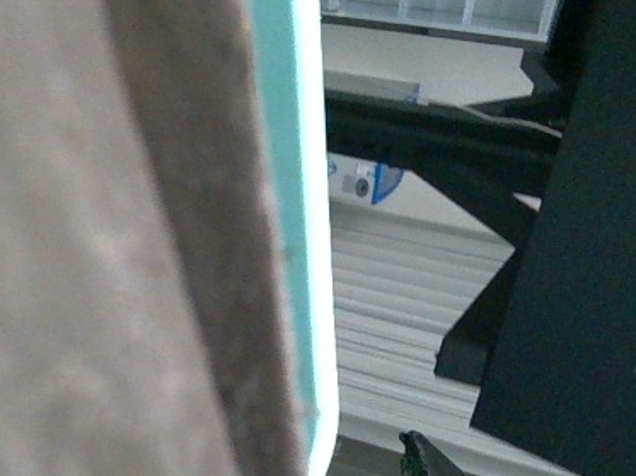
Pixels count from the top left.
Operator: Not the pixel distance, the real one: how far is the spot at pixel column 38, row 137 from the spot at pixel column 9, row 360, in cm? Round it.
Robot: About 2 cm, straight-line.
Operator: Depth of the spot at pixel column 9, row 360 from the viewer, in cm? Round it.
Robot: It's roughly 6 cm from the lens.
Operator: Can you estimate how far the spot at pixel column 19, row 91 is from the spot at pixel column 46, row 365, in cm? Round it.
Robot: Around 3 cm, point to point.
